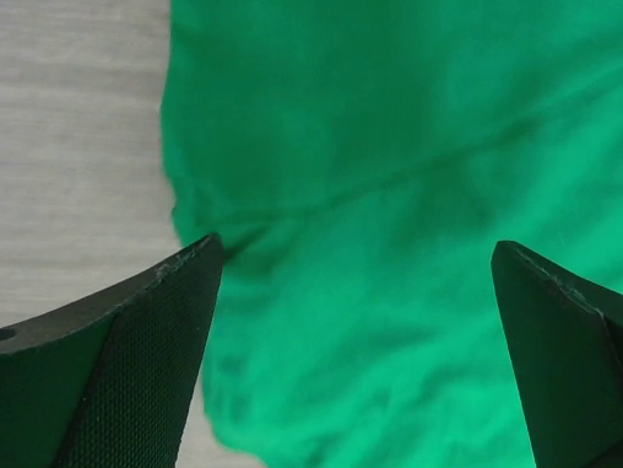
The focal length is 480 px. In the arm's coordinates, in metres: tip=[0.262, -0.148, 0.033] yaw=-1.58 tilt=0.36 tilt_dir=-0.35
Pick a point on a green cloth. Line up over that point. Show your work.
Green cloth: at (417, 80)
Going straight down, the gripper lands at: (354, 218)
Gap right in the picture ~ 0.019 m
Gap up in the picture ~ 0.048 m
Picture right, in the arm's axes = (cos(yaw), sin(yaw)) = (cos(-1.58), sin(-1.58)) = (-0.009, -1.000)
Picture up, in the arm's axes = (-sin(yaw), cos(yaw)) = (1.000, -0.009)
Move = gap right * picture right + gap up * picture up = 0.019 * (-0.009, -1.000) + 0.048 * (1.000, -0.009) = (0.048, -0.019) m
New position = tip + move = (0.262, -0.148) + (0.048, -0.019) = (0.310, -0.167) m
Distance to move = sqrt(0.048**2 + (-0.019)**2) = 0.052 m
Lined up already (within 0.02 m)? 0.052 >= 0.02, so no
